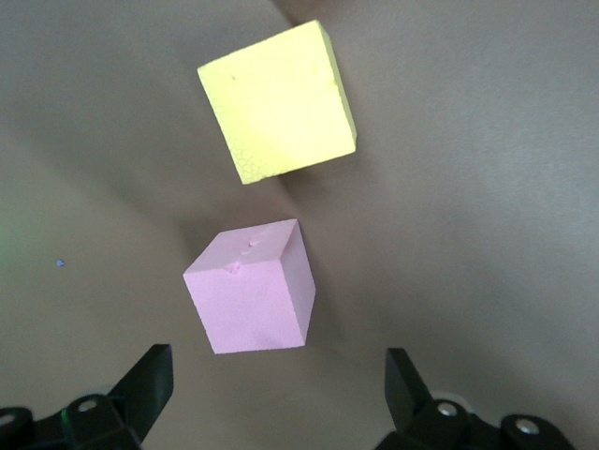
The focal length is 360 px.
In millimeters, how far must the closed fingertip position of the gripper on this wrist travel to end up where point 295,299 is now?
54

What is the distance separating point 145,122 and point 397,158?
6.60 inches

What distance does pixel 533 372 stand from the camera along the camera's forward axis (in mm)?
273

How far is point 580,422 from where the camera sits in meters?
0.284

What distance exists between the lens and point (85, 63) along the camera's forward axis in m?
0.233

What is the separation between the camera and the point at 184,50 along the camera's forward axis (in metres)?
0.222

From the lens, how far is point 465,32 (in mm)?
198

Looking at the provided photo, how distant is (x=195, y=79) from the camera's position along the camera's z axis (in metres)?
0.227

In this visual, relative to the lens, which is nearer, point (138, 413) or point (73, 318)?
point (138, 413)

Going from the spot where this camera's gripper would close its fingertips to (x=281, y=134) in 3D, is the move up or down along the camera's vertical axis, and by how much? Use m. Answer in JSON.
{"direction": "up", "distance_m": 0.107}

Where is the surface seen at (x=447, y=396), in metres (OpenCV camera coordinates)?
(0.118, 0.135, 0.292)

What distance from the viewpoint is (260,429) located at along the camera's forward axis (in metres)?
0.335

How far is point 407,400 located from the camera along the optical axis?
0.385 feet

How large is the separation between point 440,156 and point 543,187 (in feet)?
0.219

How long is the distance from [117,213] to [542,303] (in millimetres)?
313

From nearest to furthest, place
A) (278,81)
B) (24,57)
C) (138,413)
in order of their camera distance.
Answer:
(138,413) < (278,81) < (24,57)

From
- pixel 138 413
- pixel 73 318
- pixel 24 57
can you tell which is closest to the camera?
pixel 138 413

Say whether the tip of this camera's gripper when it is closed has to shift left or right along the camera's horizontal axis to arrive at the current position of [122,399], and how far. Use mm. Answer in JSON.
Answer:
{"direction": "left", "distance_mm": 47}

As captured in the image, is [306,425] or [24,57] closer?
[24,57]

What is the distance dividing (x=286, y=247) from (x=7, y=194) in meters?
0.231

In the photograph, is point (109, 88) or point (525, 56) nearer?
point (525, 56)

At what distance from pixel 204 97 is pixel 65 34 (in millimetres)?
96

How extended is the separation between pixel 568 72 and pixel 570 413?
0.831 ft

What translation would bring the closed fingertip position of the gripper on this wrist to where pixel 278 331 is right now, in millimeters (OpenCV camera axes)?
(-4, -2, 51)

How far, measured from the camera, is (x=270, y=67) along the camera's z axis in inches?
6.32

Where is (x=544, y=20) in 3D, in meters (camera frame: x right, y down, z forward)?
(0.129, -0.111, 0.192)

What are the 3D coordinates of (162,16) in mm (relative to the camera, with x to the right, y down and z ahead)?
(-84, -128, 216)
